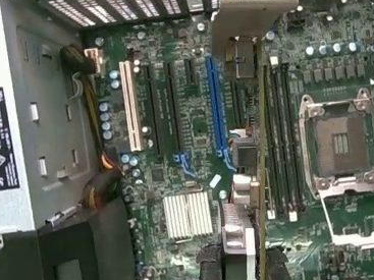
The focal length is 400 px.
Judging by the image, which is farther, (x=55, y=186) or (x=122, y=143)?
(x=122, y=143)

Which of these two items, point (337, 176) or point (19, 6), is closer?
point (19, 6)

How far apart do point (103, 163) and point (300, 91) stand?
198 millimetres

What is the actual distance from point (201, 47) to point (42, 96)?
0.523 feet

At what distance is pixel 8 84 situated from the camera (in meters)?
0.260

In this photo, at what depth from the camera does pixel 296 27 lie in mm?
380

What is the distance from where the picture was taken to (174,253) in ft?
1.316

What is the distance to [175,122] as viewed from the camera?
0.394 m

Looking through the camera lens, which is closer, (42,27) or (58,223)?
(58,223)

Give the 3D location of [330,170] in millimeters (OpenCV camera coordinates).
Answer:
(140, 30, 382)

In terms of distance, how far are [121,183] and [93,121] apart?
0.066 meters

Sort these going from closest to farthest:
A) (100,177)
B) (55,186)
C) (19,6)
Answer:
(19,6)
(55,186)
(100,177)

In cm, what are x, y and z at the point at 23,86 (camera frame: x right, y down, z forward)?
(-10.8, -3.5, 27.3)

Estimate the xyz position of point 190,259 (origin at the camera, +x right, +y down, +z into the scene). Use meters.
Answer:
(0.004, 0.119, 0.400)

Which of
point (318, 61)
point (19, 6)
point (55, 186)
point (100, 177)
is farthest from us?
point (318, 61)

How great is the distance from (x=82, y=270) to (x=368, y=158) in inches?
10.87

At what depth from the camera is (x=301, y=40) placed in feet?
1.247

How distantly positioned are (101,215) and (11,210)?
0.236 ft

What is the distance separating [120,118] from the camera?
39.9 centimetres

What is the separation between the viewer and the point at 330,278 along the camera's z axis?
0.388 metres

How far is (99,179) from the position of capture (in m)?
0.339

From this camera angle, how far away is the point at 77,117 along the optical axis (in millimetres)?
368

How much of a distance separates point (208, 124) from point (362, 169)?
156 millimetres
